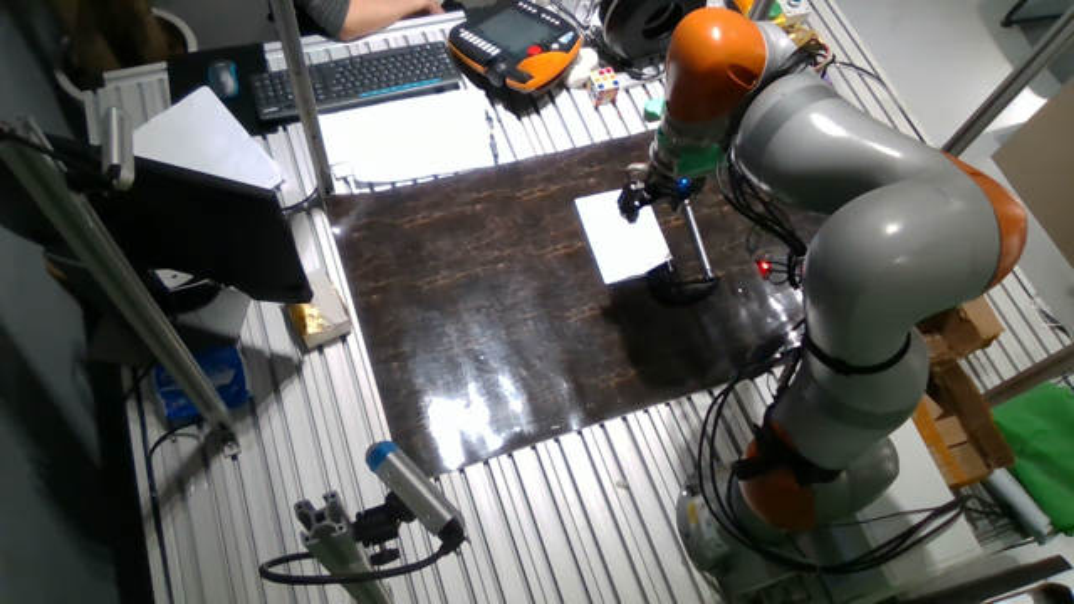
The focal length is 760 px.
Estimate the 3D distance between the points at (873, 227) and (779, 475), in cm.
36.3
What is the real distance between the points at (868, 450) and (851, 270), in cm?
28.3
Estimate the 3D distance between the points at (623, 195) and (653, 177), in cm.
6.7
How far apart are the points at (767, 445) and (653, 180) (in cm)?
47.3
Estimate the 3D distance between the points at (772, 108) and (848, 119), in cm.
8.3
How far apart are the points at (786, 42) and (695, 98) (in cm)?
13.9
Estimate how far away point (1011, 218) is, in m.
0.717
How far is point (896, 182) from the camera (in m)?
0.778
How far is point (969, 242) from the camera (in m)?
0.701
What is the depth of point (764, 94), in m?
0.879
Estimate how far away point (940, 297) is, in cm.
71.4
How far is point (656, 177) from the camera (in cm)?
120.9
